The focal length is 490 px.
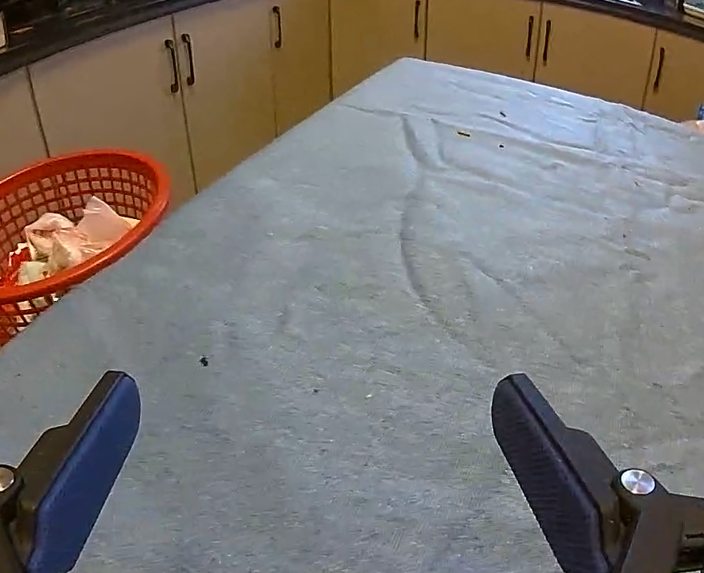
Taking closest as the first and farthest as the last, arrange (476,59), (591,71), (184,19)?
(184,19), (591,71), (476,59)

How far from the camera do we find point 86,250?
0.300 meters

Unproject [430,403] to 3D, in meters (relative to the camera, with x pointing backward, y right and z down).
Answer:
(-0.216, 0.035, 0.053)

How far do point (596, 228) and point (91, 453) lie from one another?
0.347 meters

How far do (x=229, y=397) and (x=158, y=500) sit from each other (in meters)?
0.059

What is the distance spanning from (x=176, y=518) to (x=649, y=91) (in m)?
1.582

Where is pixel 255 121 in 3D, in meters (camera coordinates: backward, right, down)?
(-1.358, -0.280, -0.479)

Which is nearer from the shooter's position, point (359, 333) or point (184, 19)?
point (359, 333)

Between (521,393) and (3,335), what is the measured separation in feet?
1.111

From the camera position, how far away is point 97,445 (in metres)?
0.086

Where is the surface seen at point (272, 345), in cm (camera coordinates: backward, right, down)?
(-23.8, -3.9, 2.9)

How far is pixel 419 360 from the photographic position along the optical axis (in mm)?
235

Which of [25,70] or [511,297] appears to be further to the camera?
[25,70]

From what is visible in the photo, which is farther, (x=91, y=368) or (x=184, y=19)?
(x=184, y=19)

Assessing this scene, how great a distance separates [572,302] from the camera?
26.9 centimetres

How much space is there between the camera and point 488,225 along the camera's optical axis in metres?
0.327

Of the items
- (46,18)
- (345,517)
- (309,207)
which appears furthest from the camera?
(46,18)

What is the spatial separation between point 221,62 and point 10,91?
1.983 ft

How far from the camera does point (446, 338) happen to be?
0.811ft

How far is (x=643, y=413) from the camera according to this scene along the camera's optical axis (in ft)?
0.684

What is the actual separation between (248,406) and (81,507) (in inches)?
5.33

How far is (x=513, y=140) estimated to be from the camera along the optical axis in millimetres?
438

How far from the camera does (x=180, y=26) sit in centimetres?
95.8
